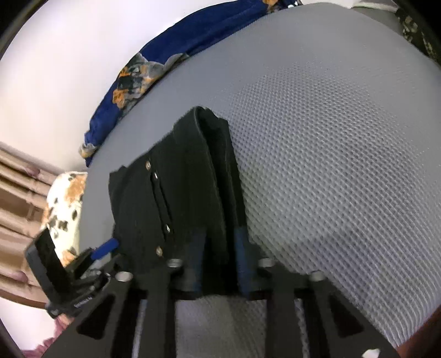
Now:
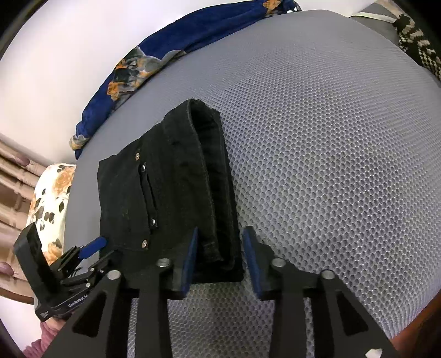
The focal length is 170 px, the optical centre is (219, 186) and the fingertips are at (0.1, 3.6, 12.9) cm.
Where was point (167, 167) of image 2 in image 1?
[178, 175]
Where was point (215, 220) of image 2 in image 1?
[225, 223]
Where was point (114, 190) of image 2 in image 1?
[127, 199]
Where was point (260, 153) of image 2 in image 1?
[267, 155]
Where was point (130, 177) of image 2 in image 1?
[142, 186]
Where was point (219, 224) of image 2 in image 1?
[228, 226]
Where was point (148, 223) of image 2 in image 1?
[162, 229]
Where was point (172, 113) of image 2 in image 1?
[180, 122]
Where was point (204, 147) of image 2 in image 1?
[213, 155]
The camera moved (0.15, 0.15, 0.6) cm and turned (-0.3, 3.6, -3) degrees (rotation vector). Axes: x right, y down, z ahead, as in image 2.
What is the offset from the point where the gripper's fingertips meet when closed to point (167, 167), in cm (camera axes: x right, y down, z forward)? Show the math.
Same point in image 1: (178, 175)
Lens distortion: small
Without the rotation = (178, 175) rotated by (0.3, -3.6, 3) degrees = (167, 171)
Shift in y = 171 - 167 = 4 px, too small to triangulate
Estimated depth ≈ 16.2 cm
Right of the camera ≈ -5.2 cm
Down from the camera ≈ -1.9 cm
Offset = (right, down, depth) - fingertips = (-5.2, -1.9, 16.2) - (0.1, 3.6, 12.9) = (-5.3, -5.5, 3.3) cm
Between the fingers? no
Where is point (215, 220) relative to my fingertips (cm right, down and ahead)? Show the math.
Same point in image 1: (225, 223)
Lens distortion: small
Without the rotation = (225, 223) rotated by (0.3, -3.6, 3) degrees = (212, 222)
Shift in x = 212 - 215 = -3 px, too small to triangulate
Estimated depth ≈ 12.6 cm
Right of the camera = (x - centre x) · depth / focal length = (215 - 219) · 12.6 / 170 = -0.3 cm
Down from the camera = (y - centre y) · depth / focal length = (220 - 186) · 12.6 / 170 = 2.5 cm
Offset = (right, down, depth) - fingertips = (-0.3, 2.5, 12.6) - (0.1, 3.6, 12.9) = (-0.4, -1.1, -0.3) cm
Between the fingers? maybe
